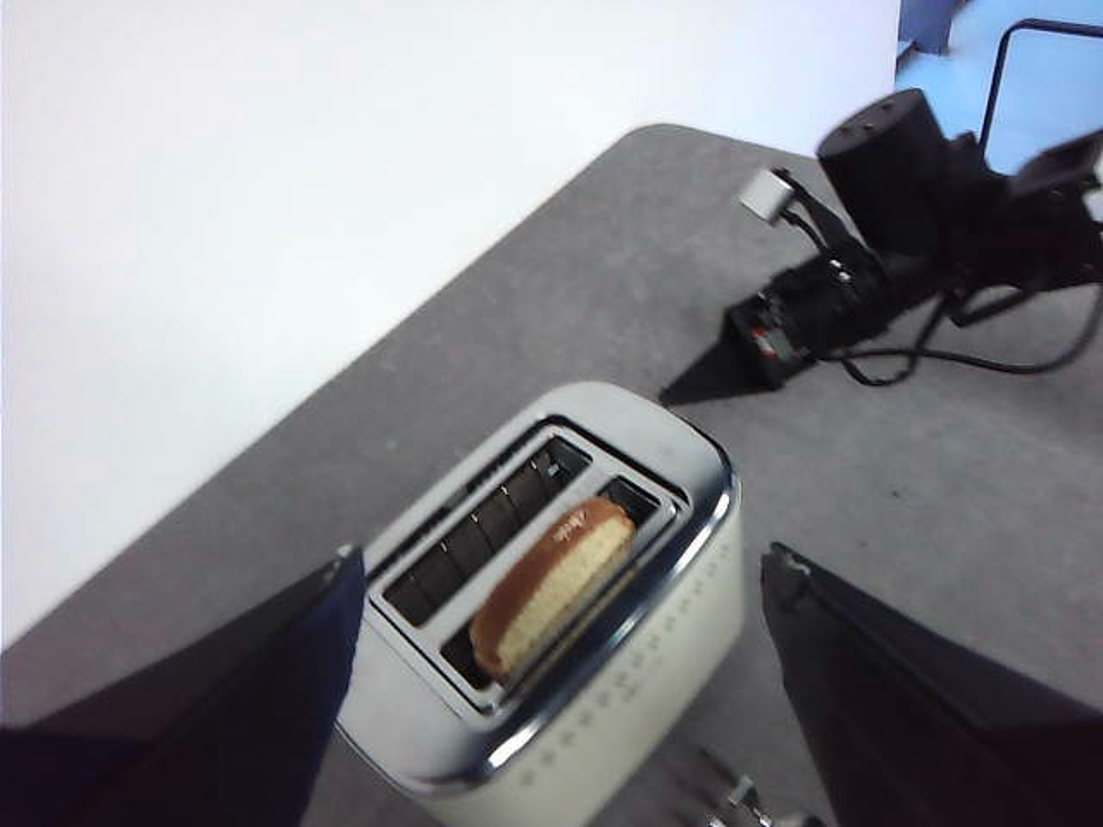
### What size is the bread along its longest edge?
I'd guess 4.2 in.

